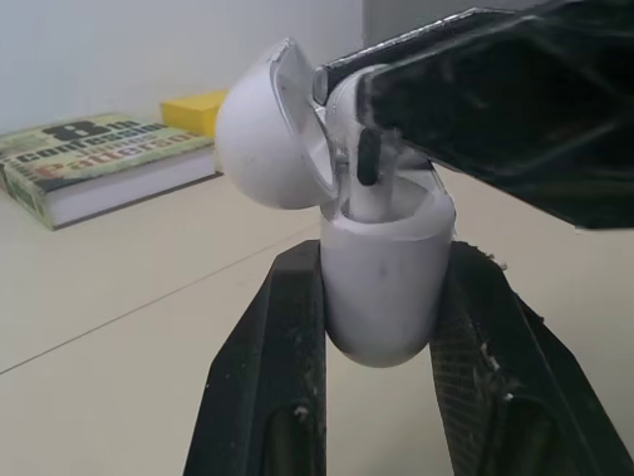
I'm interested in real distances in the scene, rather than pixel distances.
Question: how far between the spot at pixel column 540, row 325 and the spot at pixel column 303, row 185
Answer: 3.7 centimeters.

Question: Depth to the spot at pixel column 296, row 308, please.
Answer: 7.0 centimeters.

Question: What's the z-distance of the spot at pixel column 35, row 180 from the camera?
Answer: 41.6 centimeters.

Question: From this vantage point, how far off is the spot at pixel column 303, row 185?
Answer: 6.6 centimeters.

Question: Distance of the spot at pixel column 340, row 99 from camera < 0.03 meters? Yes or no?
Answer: No.

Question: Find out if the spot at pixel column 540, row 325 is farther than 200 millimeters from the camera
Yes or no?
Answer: No.

